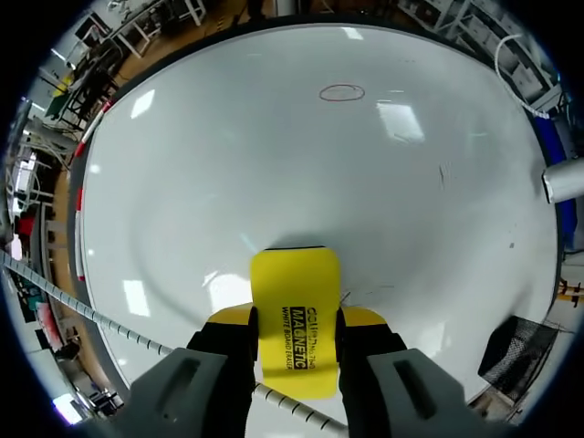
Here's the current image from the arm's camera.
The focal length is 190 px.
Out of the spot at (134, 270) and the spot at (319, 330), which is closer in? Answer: That would be the spot at (319, 330).
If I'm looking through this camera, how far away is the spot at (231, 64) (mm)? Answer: Its depth is about 147 millimetres.
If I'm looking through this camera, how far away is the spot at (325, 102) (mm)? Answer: Approximately 136 millimetres.
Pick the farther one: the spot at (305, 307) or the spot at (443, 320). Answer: Farther: the spot at (443, 320)
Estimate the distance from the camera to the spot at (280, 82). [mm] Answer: About 140 millimetres.
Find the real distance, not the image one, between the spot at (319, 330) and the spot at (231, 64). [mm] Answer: 252 millimetres or so.
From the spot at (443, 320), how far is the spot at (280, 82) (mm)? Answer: I'd say 257 millimetres.
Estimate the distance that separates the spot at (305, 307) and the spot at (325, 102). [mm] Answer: About 151 millimetres apart.
